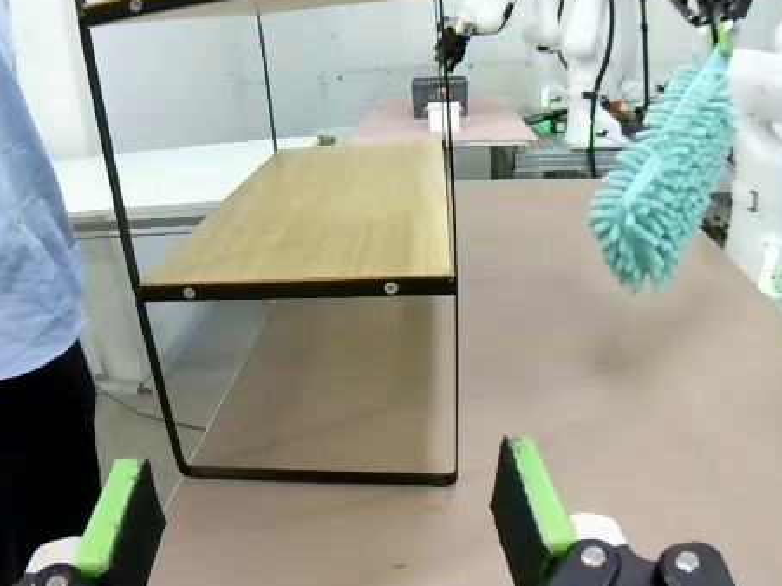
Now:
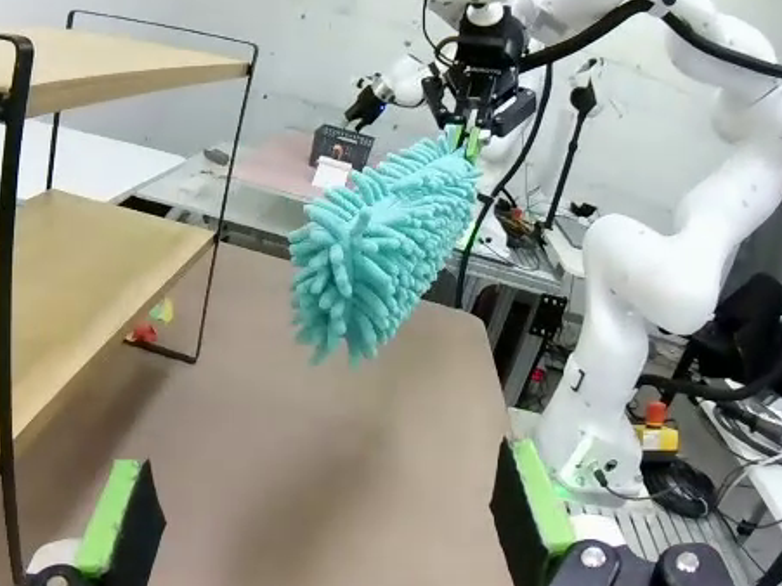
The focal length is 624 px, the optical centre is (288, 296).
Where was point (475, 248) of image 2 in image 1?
[597, 143]
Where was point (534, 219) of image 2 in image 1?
[633, 106]
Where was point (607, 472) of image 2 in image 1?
out of view
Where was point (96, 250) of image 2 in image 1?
[367, 168]
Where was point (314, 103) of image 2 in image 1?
[387, 68]
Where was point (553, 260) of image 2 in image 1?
hidden
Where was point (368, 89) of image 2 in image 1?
[449, 30]
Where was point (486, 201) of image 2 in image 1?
[593, 98]
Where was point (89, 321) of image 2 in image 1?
[419, 200]
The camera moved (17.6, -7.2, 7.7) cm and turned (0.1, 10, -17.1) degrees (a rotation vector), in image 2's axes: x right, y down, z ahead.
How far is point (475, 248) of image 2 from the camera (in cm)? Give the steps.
Match in image 1: (597, 143)
Lens distortion: too large to triangulate
Estimated depth ~ 179.4 cm
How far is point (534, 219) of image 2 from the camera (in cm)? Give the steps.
Match in image 1: (633, 106)
Lens distortion: too large to triangulate
Estimated depth ~ 223.3 cm
